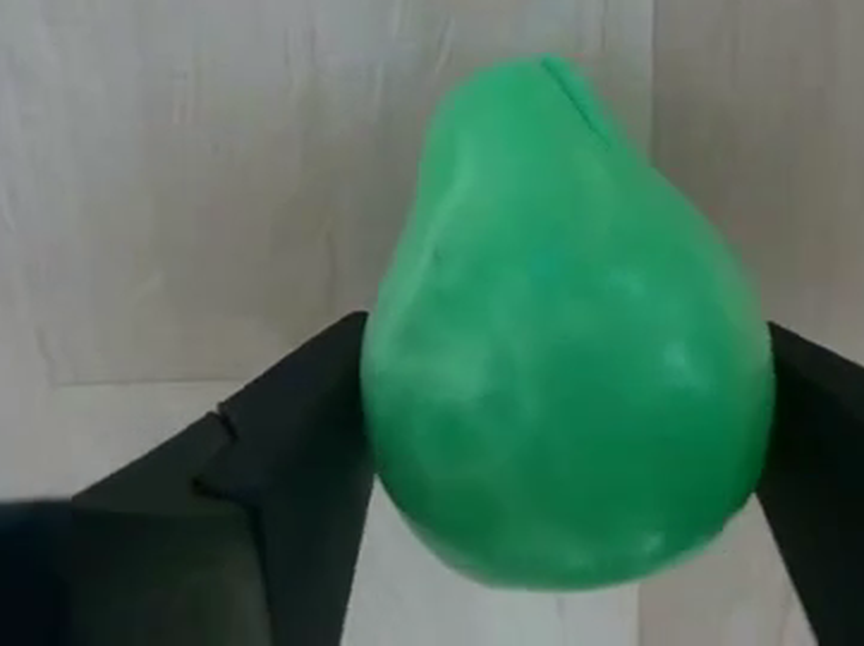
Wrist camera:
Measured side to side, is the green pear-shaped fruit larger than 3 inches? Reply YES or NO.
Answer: NO.
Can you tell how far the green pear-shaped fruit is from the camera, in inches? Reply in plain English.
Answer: 3.0 inches or so.
